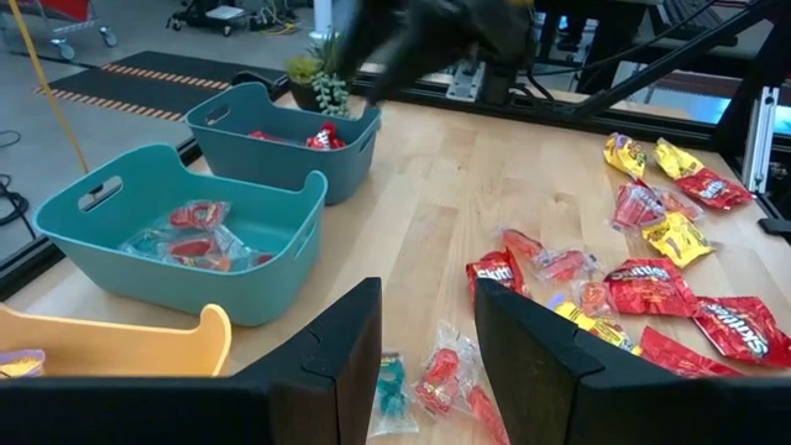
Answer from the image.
Which horizontal direction does the smooth teal plastic bin seen at [273, 218] take toward the red packet seen at [734, 320] in this image, right or left?
right
so is the yellow packet seen at [674, 236] within 21 centimeters of the fingertips in a straight line or what? (yes/no)
no
If we drive the gripper forward 36 centimeters, do the fingertips stop short of the point where they'd be even with the red packet seen at [734, 320]? (yes/no)
no
To place the yellow packet seen at [674, 236] at the red packet seen at [734, 320], would a person move it down or up in the picture?
down
Image-space vertical direction needed to move the smooth teal plastic bin seen at [273, 218] onto the red packet seen at [734, 320]: up or down?
down
